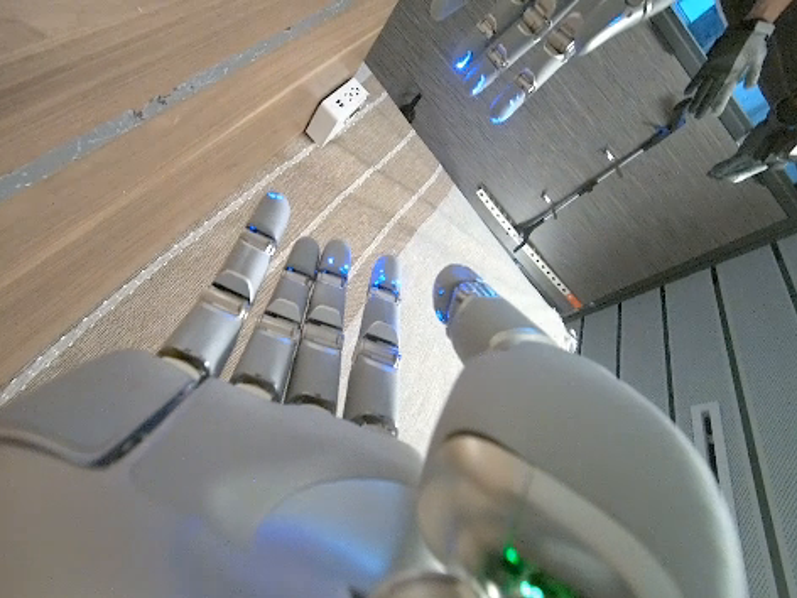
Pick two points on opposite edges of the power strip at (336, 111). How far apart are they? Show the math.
True span ≈ 15.5 cm
Endpoints: (310, 138), (362, 85)
Apparent span = √((362 − 310)² + (138 − 85)²) = 74 px
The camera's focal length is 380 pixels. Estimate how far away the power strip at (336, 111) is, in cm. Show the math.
Distance from the camera = focal length × true span / apparent span = 380 × 15.5 / 74 = 79.6 cm
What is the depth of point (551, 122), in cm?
174.3
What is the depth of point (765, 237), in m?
1.58
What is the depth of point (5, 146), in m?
0.20
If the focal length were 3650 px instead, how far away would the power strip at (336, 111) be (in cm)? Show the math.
Distance from the camera = focal length × true span / apparent span = 3650 × 15.5 / 74 = 764.5 cm
